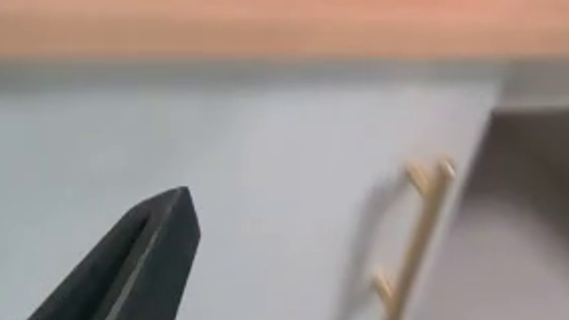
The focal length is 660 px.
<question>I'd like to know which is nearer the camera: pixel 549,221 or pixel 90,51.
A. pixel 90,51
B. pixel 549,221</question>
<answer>A</answer>
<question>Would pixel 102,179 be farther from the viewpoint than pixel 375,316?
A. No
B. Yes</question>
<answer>A</answer>
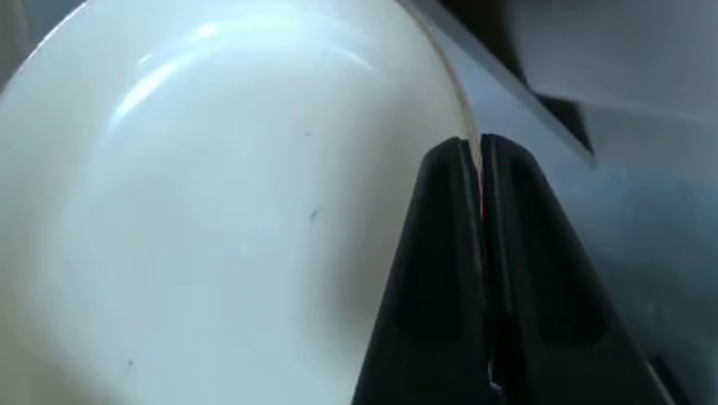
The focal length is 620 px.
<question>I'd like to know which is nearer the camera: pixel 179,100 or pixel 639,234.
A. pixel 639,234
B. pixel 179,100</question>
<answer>B</answer>
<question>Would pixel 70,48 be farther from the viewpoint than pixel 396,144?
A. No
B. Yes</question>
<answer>B</answer>
